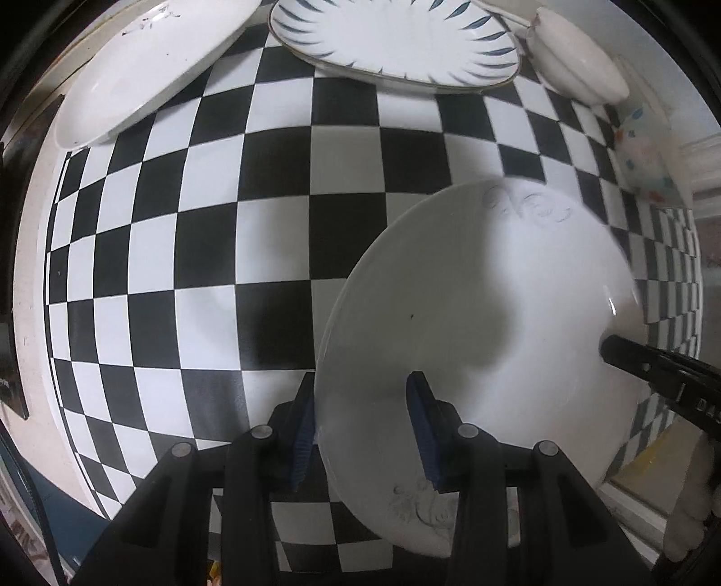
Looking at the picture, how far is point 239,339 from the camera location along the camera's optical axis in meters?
0.149

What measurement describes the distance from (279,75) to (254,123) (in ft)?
0.159

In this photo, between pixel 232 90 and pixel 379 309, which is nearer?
pixel 379 309

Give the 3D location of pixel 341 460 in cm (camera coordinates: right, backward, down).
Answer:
(-0.9, -10.5, 6.6)

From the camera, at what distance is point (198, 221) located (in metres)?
0.144

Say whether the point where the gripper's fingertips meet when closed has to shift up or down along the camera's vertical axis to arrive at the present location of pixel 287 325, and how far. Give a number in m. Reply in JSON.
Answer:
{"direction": "up", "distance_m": 0.023}

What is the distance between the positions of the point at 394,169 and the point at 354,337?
0.356 ft

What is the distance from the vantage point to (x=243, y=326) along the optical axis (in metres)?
0.149

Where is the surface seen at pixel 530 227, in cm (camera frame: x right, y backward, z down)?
(8.7, -12.0, -4.0)

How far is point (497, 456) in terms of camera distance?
0.203ft

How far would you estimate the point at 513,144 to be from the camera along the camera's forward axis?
162 mm

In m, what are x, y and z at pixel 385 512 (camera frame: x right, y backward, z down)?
(0.011, -0.103, 0.097)

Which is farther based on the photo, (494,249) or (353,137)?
(353,137)

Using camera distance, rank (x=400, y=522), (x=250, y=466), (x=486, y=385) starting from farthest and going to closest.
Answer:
1. (x=486, y=385)
2. (x=400, y=522)
3. (x=250, y=466)

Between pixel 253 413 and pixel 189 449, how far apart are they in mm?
91

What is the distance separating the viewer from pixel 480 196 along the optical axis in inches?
4.47

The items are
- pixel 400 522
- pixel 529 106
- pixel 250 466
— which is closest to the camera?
pixel 250 466

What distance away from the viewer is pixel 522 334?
0.137 metres

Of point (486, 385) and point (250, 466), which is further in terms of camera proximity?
point (486, 385)

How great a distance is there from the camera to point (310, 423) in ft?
0.303

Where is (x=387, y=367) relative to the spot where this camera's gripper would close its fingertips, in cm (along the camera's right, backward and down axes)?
(1.1, 1.1, -0.7)

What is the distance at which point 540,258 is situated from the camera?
0.410 ft

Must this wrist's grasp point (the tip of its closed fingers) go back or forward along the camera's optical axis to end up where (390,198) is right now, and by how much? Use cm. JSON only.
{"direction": "forward", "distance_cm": 2.4}

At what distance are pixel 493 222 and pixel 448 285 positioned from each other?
0.039m

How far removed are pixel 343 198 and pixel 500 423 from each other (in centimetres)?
16.0

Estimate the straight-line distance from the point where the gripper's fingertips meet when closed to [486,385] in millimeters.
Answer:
70

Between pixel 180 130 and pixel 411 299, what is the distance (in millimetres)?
199
